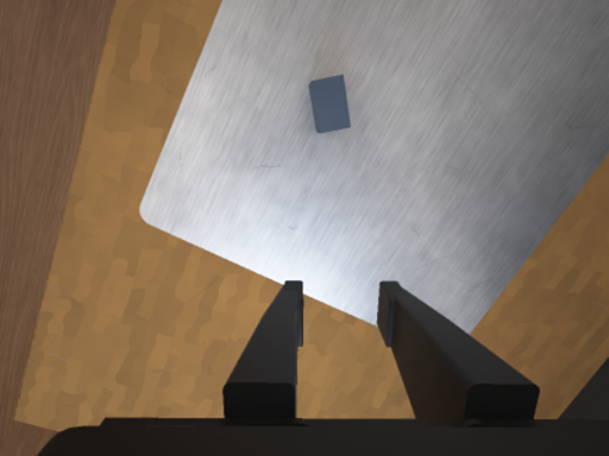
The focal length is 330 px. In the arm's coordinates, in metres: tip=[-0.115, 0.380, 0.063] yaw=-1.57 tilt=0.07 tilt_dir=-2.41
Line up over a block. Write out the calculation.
Block: pixel (330, 103)
Spot straight below the gripper: (314, 216)
Gap right in the image ≈ 0.005 m
Gap up in the image ≈ 0.084 m
Image right, in the arm's axes = (cos(yaw), sin(yaw)) = (cos(-1.57), sin(-1.57)) = (0.001, -1.000)
Image up, in the arm's axes = (-sin(yaw), cos(yaw)) = (1.000, 0.001)
Move = gap right × image right + gap up × image up = 0.005 × (0.001, -1.000) + 0.084 × (1.000, 0.001) = (0.084, -0.005) m
New position = tip + move = (-0.115, 0.380) + (0.084, -0.005) = (-0.031, 0.375) m
Length of the move = √(0.084² + (-0.005)²) = 0.084 m
Lined up to begin with (within 0.02 m)? 0.084 ≥ 0.02, so no
